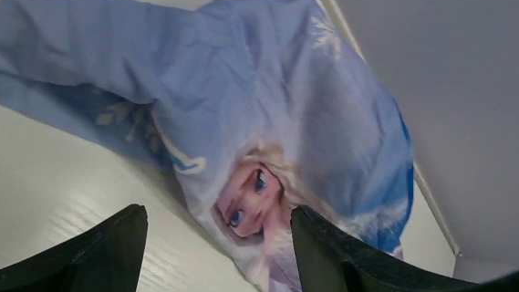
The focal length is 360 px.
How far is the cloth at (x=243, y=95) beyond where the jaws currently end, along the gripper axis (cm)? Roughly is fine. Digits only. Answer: 10
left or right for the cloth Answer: right
